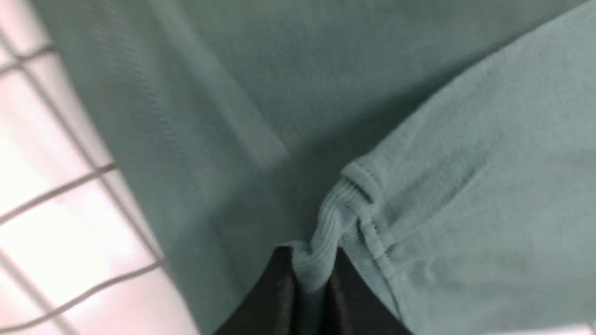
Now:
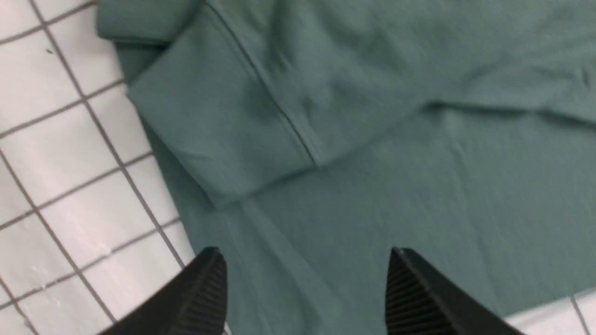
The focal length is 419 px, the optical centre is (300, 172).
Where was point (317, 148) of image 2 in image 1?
out of view
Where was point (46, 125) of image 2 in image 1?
out of view
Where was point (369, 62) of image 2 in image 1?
out of view
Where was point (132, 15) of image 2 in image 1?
out of view
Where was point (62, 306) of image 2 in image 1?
out of view
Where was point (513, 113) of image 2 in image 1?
out of view
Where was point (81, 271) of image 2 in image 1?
out of view
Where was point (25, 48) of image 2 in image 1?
out of view
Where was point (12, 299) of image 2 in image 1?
out of view
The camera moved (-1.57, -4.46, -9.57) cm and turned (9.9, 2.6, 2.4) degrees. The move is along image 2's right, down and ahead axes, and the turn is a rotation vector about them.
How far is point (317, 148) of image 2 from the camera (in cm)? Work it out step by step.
In image 1: out of view, so can't triangulate
Estimated depth ≈ 22.3 cm
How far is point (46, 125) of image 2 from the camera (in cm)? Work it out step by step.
In image 1: out of view, so can't triangulate
Estimated depth ≈ 21.2 cm
